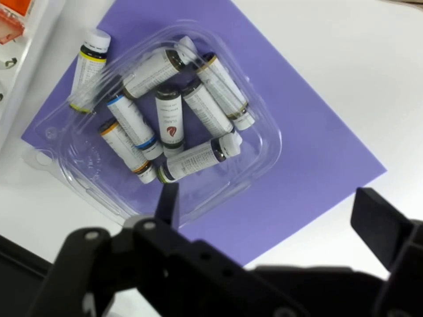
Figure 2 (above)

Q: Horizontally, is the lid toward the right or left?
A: left
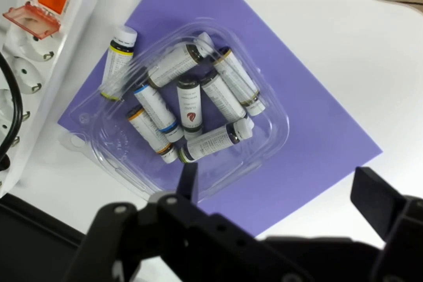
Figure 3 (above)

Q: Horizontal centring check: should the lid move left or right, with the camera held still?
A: right
